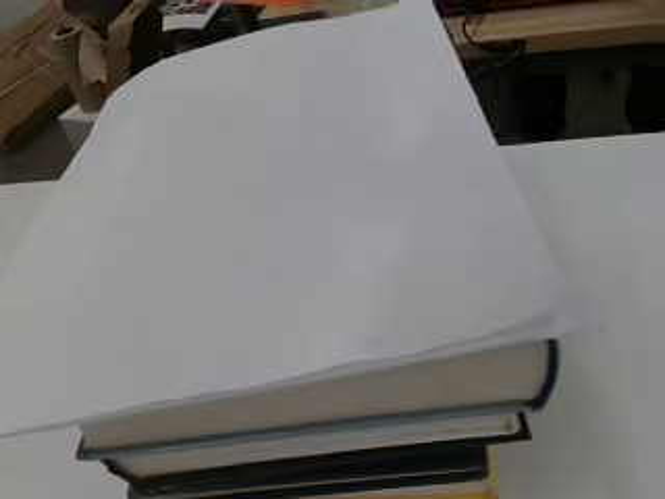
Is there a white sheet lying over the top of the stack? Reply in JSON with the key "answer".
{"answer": "yes"}

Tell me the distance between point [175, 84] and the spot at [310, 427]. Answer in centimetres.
They're about 23.9 cm apart.

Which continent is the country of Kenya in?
Kenya is in Africa.

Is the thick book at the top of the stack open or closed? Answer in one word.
Closed

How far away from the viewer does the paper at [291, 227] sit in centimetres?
The paper at [291, 227] sits about 25.7 cm away.

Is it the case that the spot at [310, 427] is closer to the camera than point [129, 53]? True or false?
true

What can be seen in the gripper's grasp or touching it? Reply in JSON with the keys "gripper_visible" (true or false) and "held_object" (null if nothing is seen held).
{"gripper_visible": false, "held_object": null}

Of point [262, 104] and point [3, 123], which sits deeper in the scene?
Point [3, 123] is the more distant one.

